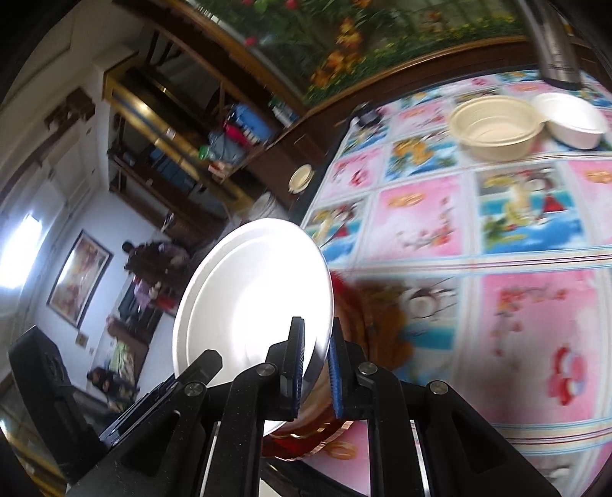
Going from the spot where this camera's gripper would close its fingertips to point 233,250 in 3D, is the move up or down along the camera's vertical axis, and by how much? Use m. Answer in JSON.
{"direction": "up", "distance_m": 0.046}

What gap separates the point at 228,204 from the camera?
240.4 cm

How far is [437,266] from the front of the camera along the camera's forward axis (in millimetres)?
213

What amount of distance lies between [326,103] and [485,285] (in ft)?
4.605

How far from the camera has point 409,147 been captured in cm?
35.5

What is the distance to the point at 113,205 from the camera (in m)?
3.492

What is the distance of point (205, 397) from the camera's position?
6.3 centimetres

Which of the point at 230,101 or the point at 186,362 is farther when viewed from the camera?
the point at 230,101

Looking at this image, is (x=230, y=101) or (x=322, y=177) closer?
(x=322, y=177)

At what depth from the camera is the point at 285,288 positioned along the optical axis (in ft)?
0.544

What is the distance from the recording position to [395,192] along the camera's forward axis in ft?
1.036

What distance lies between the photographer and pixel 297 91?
1.221 meters

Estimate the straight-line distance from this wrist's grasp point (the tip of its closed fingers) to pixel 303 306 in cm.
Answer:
2.6

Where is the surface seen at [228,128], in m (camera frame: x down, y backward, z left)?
(-1.154, -1.696, 0.721)

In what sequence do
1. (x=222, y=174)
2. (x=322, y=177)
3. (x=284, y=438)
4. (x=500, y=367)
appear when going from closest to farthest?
(x=500, y=367) < (x=284, y=438) < (x=322, y=177) < (x=222, y=174)

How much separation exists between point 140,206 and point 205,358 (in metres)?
5.297

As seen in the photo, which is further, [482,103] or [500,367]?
[482,103]

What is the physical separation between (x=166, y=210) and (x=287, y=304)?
5115 mm

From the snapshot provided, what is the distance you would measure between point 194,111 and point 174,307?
2676mm

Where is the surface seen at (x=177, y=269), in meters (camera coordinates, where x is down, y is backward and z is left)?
(0.101, -3.014, 1.944)

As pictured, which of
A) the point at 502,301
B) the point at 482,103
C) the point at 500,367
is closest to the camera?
the point at 500,367

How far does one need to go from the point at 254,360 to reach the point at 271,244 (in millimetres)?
92

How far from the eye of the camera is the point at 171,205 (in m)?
3.219

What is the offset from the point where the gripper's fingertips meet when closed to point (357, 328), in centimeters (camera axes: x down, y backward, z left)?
(1.9, -5.9, -3.6)

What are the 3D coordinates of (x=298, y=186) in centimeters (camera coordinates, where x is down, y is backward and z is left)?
(-37.3, -110.8, 6.6)

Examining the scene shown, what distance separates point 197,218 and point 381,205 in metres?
3.864

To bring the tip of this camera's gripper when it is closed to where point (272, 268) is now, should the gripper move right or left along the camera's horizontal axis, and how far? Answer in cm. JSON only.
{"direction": "left", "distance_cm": 3.0}
